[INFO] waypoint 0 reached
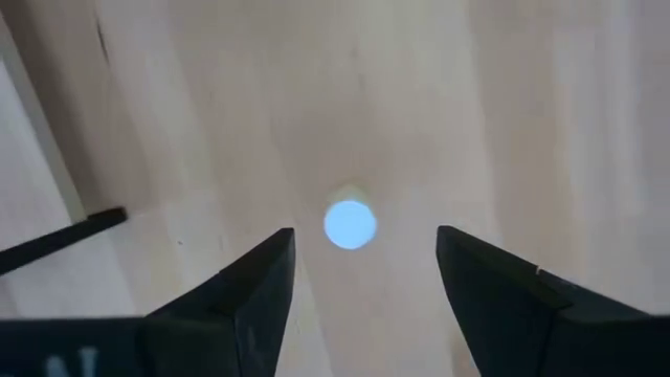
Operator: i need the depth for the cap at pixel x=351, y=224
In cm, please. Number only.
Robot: 17.8
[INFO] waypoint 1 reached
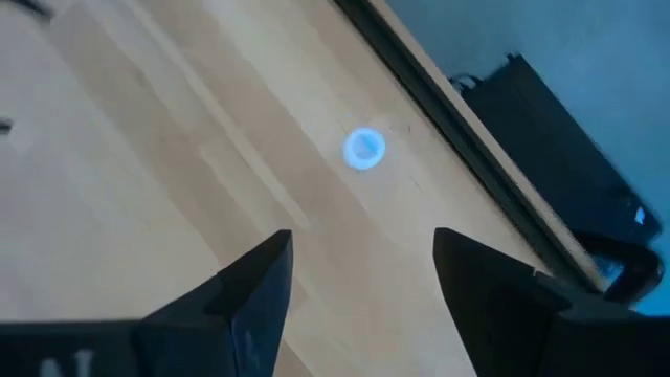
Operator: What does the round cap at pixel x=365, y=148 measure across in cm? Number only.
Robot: 3.2
